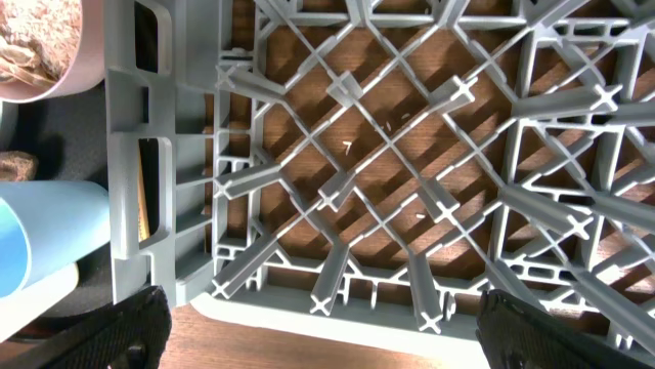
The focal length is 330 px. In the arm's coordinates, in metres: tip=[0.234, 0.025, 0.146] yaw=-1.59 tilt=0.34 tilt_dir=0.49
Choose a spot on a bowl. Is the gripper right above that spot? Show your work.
Bowl: pixel (42, 51)
Spot straight below the gripper: (361, 203)
Gap right in the image ≈ -0.228 m
Gap up in the image ≈ 0.110 m
Image right, in the arm's axes = (cos(yaw), sin(yaw)) = (cos(-1.59), sin(-1.59)) = (-0.019, -1.000)
Image up, in the arm's axes = (-sin(yaw), cos(yaw)) = (1.000, -0.019)
Move = gap right × image right + gap up × image up = -0.228 × (-0.019, -1.000) + 0.110 × (1.000, -0.019) = (0.114, 0.226) m
Goal = tip + move = (0.234, 0.025) + (0.114, 0.226) = (0.348, 0.251) m
Distance to move = √(0.114² + 0.226²) = 0.253 m
Lined up (within 0.02 m)? 0.253 ≥ 0.02, so no
